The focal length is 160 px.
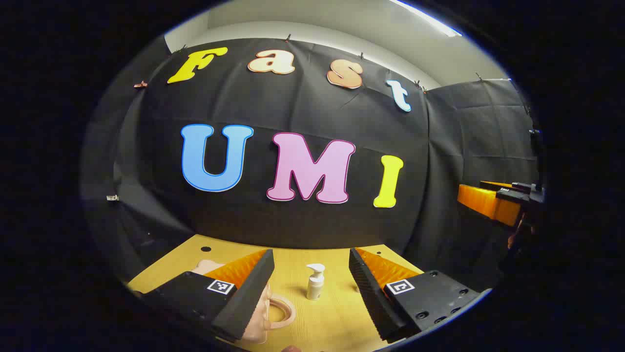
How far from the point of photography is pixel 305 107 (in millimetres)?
637

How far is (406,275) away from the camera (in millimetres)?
74

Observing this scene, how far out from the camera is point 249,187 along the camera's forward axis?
0.621 m

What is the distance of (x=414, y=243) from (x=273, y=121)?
116.7 centimetres

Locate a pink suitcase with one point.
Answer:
[263, 313]

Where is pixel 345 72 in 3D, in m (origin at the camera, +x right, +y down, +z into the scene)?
(0.163, -0.665, 0.663)

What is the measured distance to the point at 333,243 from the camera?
73.9cm

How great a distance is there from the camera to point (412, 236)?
86.9 cm

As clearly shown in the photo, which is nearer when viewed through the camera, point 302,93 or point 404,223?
point 302,93

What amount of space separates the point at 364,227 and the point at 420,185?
46.0 centimetres

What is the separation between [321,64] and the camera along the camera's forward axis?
2.083 ft

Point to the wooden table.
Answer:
[332,318]

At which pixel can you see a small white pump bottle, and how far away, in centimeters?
[315,281], 35.4 centimeters

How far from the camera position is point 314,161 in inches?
26.15

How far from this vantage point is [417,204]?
2.723 feet

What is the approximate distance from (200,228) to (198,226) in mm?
14

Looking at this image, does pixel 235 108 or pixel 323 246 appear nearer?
pixel 235 108

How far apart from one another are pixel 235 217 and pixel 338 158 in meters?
0.552

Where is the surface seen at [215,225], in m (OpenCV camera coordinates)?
(-0.494, 0.254, 0.630)
